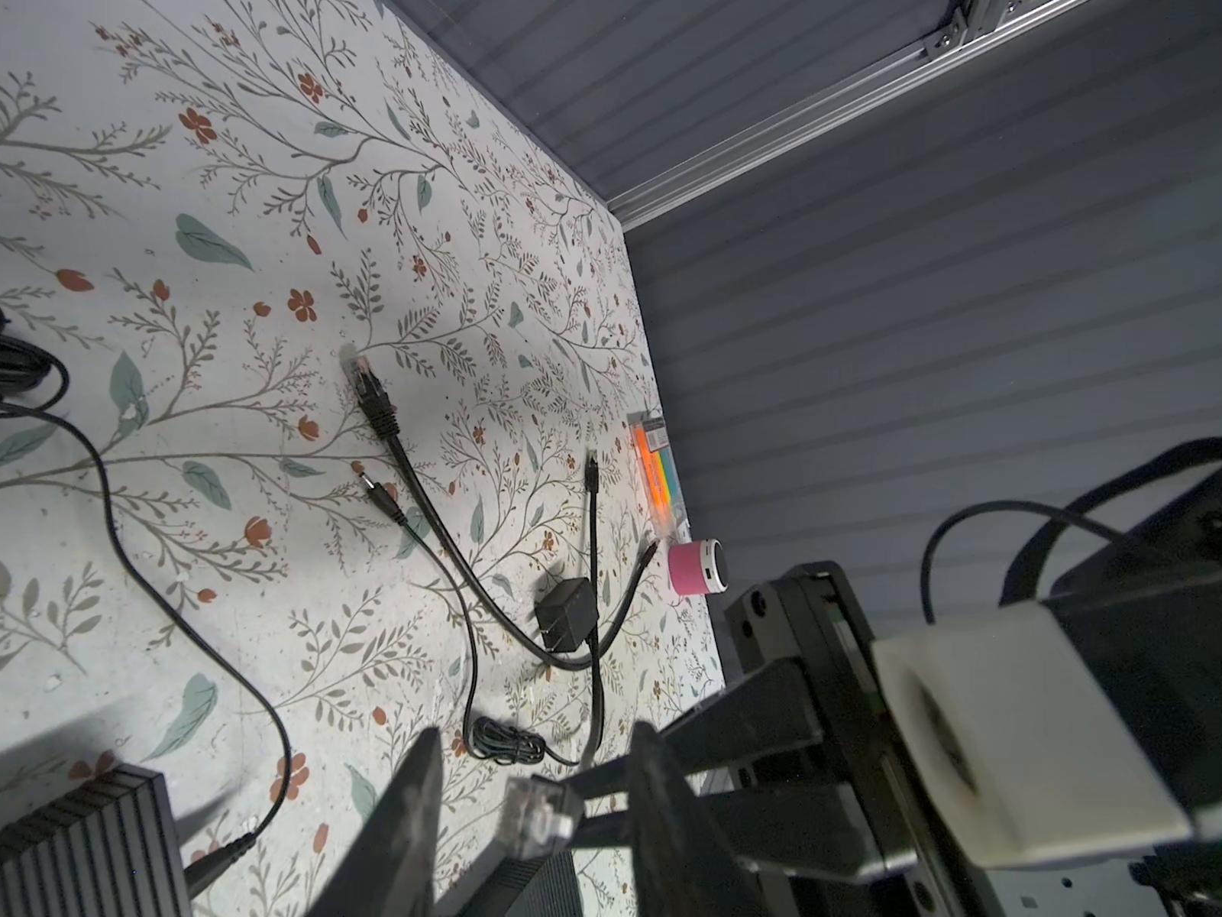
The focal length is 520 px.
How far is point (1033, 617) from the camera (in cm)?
8.0
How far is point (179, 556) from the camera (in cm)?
19.1
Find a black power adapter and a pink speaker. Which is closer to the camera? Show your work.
Black power adapter: at (566, 616), depth ≈ 37.0 cm
Pink speaker: at (698, 567), depth ≈ 63.1 cm
Depths: 37.0 < 63.1
Answer: black power adapter
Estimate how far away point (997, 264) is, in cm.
60.6
